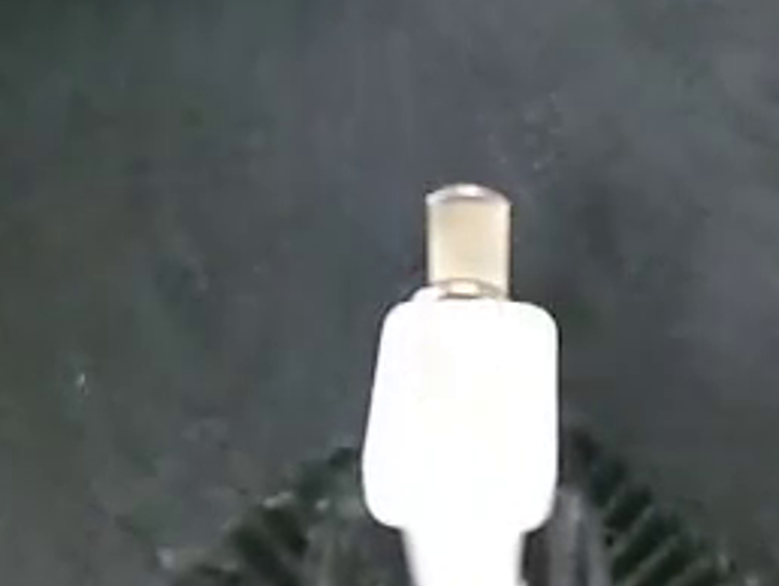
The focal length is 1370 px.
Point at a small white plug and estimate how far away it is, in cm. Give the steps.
Position in the image: (463, 394)
Edge pixels: (363, 439), (556, 455)
Apparent size = √((556 - 363)² + (455 - 439)²) = 194 px
Physical size ≈ 1.7 cm
Depth = focal length × physical size / apparent size = 1370 × 1.7 / 194 = 12.0 cm
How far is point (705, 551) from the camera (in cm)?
10.8
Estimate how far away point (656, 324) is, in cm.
13.3
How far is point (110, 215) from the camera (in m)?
0.129
